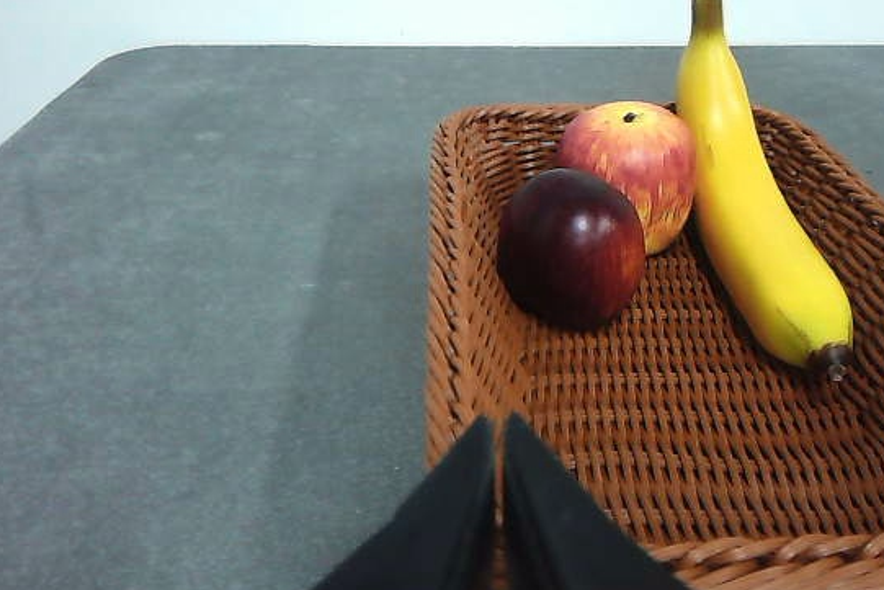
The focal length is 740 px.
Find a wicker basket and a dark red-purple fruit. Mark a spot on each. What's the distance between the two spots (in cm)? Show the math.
Wicker basket: at (793, 494), depth: about 25.4 cm
Dark red-purple fruit: at (572, 257), depth: about 29.5 cm
Difference in the image plane: about 10.8 cm
Depth difference = 29.5 - 25.4 = 4.1 cm
Straight-line distance = sqrt(difference in the image plane^2 + depth difference^2) = sqrt(10.8^2 + 4.1^2) = 11.6 cm
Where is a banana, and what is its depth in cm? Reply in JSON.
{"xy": [790, 298], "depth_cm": 29.1}
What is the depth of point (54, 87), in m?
0.681
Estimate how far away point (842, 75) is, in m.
0.642
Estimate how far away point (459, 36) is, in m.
0.682
